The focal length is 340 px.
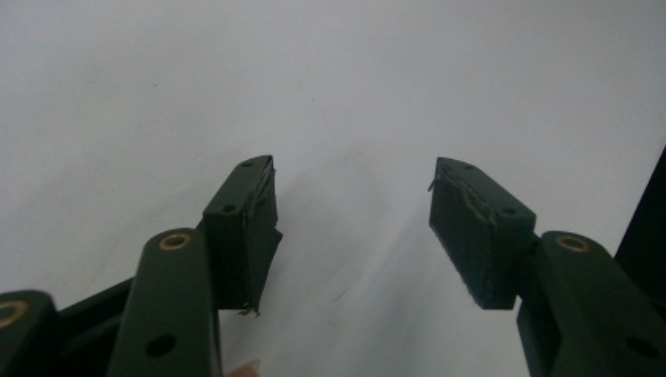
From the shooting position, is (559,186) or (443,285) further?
(559,186)

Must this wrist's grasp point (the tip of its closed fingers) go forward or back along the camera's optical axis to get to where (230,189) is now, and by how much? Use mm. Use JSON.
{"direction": "back", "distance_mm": 25}

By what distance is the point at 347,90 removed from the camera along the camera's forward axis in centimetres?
14.8

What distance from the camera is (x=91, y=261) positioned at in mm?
110

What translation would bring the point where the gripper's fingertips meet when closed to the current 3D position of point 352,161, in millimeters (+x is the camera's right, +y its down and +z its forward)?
(3, -7, 31)

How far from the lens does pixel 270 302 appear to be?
0.118 meters

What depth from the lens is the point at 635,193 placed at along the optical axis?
6.50 inches

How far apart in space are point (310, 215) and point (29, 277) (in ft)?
0.298

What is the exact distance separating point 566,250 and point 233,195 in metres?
0.072

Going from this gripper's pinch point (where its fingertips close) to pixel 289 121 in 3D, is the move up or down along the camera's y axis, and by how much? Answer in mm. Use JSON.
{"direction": "up", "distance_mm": 22}

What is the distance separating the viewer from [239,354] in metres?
0.111

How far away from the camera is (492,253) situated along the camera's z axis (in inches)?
2.98

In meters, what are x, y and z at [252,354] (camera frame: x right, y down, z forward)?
(-0.027, 0.055, 0.112)

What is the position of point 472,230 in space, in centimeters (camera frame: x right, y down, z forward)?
(3.4, 1.0, 8.4)

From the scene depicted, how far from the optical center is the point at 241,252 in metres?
0.074

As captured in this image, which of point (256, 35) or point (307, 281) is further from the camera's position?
point (256, 35)

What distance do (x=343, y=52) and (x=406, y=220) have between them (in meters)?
0.079

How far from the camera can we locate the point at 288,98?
0.141m

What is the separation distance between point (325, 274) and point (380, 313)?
0.025 metres

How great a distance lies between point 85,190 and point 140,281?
3.03 inches

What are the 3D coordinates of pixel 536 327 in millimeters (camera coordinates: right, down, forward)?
(40, 28, 67)

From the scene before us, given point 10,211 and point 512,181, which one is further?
point 512,181

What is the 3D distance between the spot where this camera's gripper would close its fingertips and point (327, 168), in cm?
2.9

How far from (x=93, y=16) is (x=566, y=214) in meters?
0.216

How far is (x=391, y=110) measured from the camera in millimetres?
149
